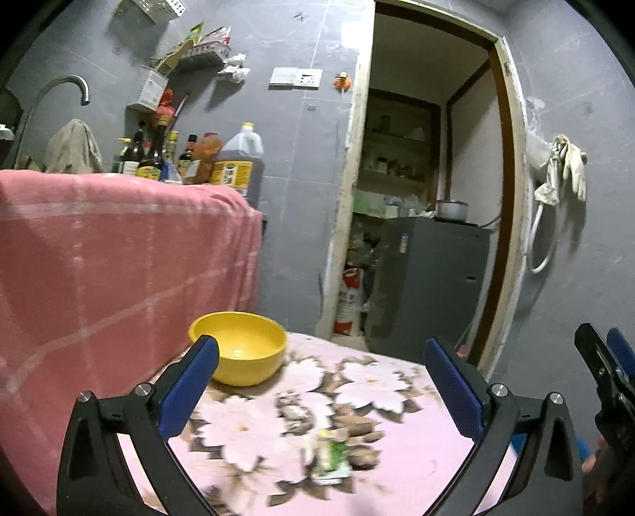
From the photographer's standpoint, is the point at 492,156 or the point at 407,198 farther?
the point at 407,198

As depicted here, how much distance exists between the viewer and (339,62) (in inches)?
24.59

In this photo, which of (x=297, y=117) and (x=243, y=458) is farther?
(x=297, y=117)

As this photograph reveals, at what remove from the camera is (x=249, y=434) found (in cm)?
20.5

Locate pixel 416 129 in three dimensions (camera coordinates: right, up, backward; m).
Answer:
(0.863, 1.224, -1.781)

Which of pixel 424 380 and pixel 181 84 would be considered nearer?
pixel 424 380

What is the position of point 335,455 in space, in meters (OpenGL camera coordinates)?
(0.015, -0.172, -0.174)

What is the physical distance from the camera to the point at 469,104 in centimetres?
123.1

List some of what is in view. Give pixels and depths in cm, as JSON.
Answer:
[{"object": "pink floral cloth", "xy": [396, 468], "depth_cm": 17.5}, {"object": "yellow bowl", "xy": [242, 349], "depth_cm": 35.9}, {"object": "small green-and-white wrapper", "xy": [330, 456], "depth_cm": 17.3}, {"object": "big oil jug", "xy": [238, 158], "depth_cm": 54.7}, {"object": "pink towel", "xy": [118, 257], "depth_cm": 17.0}]

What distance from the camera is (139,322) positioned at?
0.21 m

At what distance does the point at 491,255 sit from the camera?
1046 millimetres

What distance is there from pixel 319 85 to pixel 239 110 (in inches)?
11.05

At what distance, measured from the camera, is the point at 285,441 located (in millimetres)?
208

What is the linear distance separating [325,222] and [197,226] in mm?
453

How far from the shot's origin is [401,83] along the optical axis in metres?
1.54

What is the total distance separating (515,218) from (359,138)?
676 mm

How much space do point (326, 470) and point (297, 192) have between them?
2.231 ft

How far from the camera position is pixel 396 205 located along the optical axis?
1.99 meters
